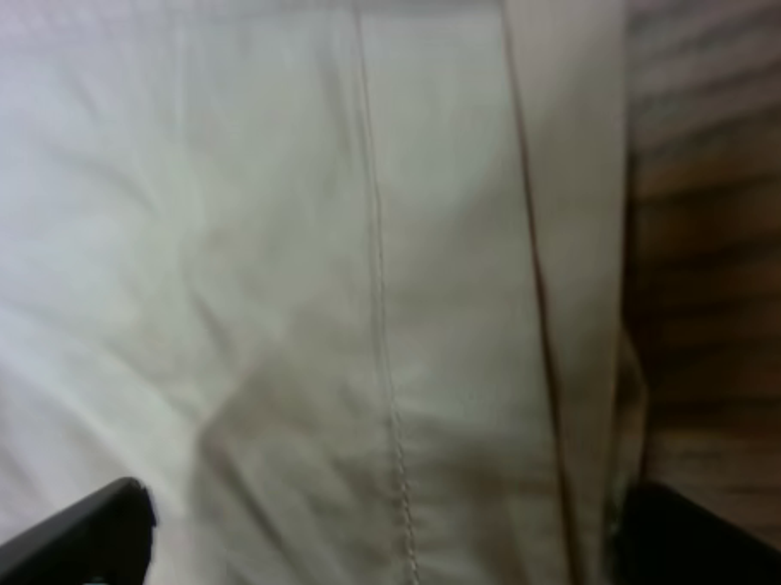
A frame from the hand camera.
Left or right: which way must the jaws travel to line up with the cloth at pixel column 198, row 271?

Pretty sure it's left.

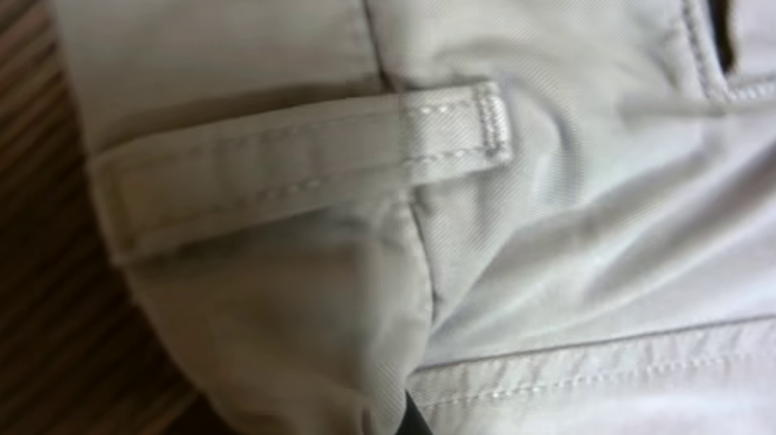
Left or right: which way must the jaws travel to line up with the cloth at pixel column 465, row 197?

Pretty sure it's right.

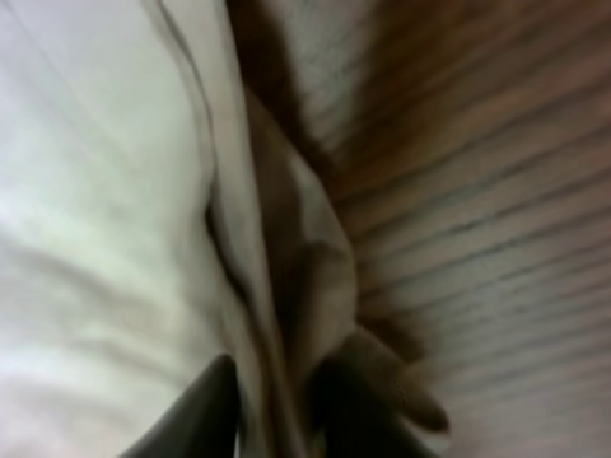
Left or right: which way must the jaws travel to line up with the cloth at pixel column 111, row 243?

Pretty sure it's left.

